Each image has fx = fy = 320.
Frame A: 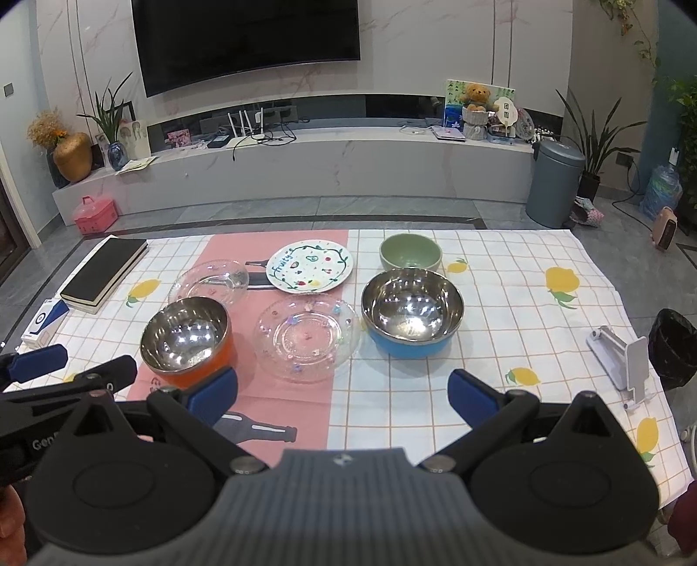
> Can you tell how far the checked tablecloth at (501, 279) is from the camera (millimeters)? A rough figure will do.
about 529 mm
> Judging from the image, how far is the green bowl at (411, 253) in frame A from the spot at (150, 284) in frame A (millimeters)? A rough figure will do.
about 505 mm
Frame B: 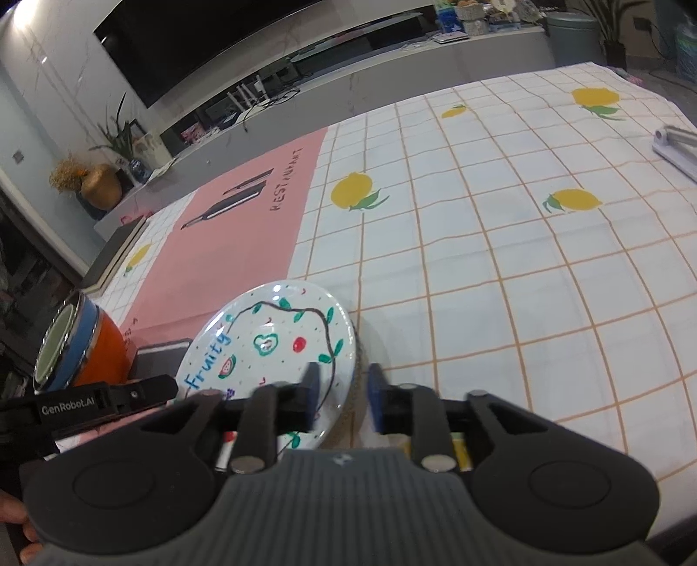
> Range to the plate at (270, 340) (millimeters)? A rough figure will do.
about 221 mm
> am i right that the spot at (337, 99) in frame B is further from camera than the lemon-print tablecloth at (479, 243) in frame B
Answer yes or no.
yes
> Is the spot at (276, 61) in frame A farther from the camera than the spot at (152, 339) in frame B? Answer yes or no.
yes
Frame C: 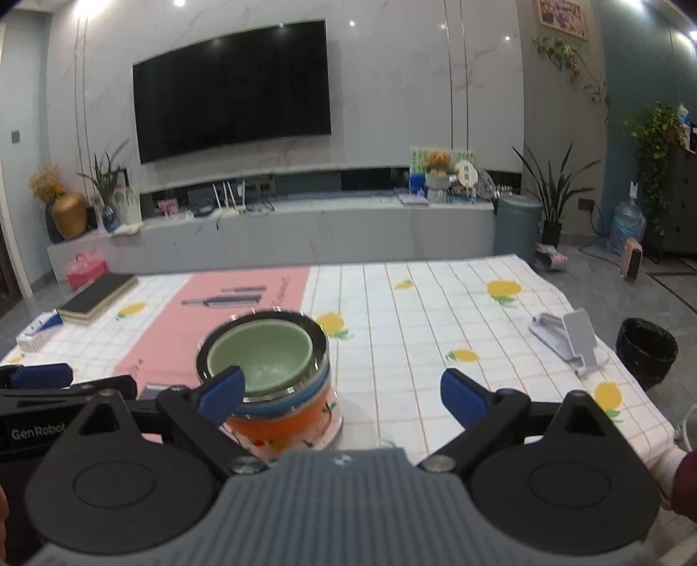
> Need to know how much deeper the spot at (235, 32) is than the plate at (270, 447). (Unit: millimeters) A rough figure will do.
about 1046 mm
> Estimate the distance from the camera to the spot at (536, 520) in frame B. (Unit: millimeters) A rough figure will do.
about 37 mm
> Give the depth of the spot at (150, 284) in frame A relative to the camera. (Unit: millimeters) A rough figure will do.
about 572 mm
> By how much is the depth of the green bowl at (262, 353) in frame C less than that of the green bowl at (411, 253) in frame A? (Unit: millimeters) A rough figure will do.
217 mm
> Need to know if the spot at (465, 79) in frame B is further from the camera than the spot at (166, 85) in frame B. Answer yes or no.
no
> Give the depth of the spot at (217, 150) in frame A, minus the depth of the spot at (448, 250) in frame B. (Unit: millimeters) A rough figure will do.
1279 mm
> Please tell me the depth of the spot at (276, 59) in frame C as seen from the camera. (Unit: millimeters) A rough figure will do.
about 1433 mm
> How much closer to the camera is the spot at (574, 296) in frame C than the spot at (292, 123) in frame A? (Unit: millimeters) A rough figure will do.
247 mm
